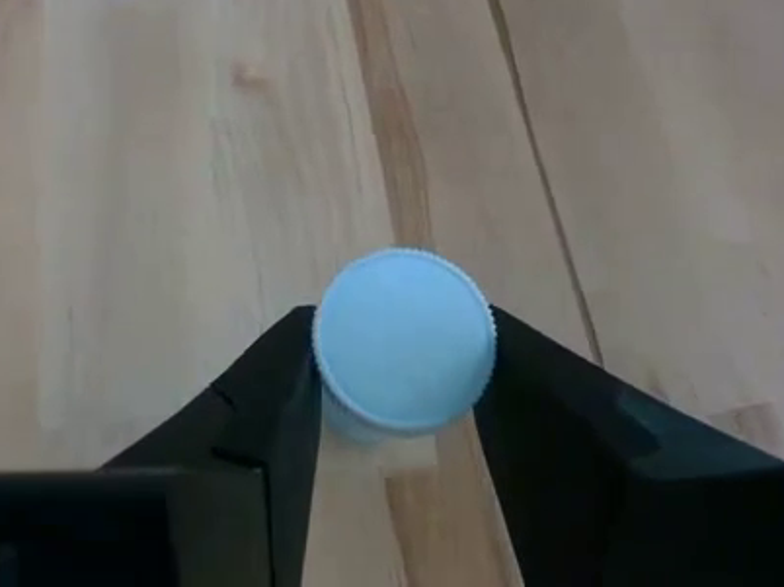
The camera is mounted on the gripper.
### Let me know the depth of the bluish-white cap. Tell me briefly.
Around 88 millimeters.

### In the real world, how wide is the bluish-white cap? Tell me briefly.
roughly 27 millimeters

